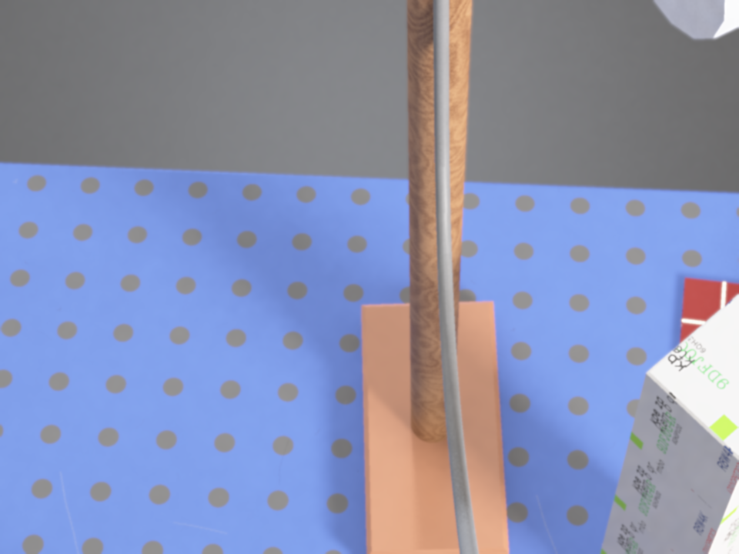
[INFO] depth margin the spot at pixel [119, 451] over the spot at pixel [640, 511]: 135 mm
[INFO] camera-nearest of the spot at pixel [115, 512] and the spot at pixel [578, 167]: The spot at pixel [115, 512]
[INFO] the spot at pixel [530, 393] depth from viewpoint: 763 mm
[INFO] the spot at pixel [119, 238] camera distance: 804 mm
